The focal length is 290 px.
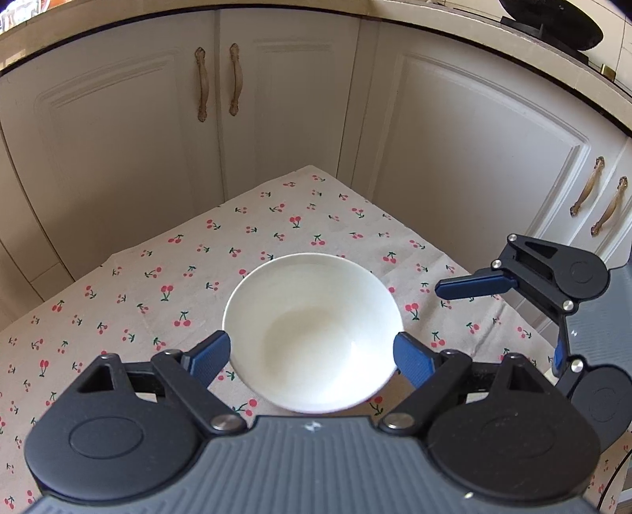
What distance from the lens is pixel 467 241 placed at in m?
0.653

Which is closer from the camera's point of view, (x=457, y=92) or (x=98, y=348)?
(x=98, y=348)

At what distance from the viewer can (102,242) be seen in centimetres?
44.9

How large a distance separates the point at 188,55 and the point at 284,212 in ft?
1.098

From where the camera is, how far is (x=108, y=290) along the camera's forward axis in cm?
22.8

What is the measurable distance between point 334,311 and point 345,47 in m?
0.650

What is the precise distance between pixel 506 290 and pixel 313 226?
0.657ft

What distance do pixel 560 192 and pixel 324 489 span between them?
2.103ft

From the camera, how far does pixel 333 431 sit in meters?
0.054

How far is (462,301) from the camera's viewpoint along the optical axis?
25.7 centimetres

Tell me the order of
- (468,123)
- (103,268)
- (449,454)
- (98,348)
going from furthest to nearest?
(468,123) → (103,268) → (98,348) → (449,454)

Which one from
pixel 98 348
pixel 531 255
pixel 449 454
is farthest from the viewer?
pixel 98 348

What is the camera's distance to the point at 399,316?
17.9cm

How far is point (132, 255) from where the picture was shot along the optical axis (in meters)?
0.258

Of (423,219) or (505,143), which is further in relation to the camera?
(423,219)

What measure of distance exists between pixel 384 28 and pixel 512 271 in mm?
642

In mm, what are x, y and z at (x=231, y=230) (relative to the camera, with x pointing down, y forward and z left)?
(-36, 293, 84)

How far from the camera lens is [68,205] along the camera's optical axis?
35.6cm

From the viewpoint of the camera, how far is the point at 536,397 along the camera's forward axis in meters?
0.054

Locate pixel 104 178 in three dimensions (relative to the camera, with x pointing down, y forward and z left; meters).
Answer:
(-0.147, 0.385, 0.349)

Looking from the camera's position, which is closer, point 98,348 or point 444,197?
point 98,348

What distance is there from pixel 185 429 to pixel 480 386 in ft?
0.317

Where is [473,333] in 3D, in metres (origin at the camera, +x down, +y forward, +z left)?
(0.061, 0.233, -0.145)
